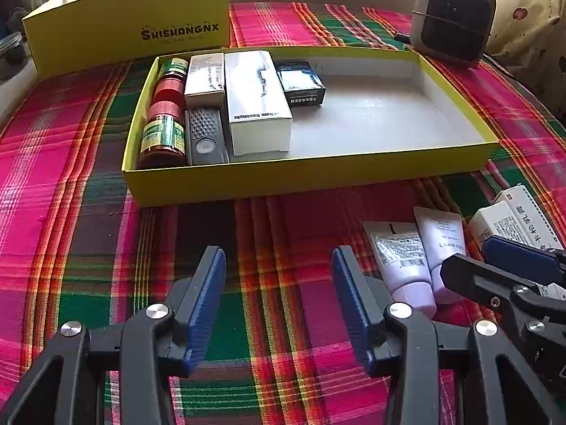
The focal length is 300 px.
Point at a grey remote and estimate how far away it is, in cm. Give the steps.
Location: (205, 145)
Endpoints: (186, 139), (223, 134)
Size in pixels = √((223 - 186)² + (139 - 134)²) = 37 px
Physical size ≈ 2.4 cm
Depth = focal length · physical size / size in pixels = 300 · 2.4 / 37 = 19.5 cm
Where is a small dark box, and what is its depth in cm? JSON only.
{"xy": [302, 88], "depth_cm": 24.2}
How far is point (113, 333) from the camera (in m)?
0.069
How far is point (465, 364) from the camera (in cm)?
5.7
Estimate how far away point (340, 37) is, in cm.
38.6
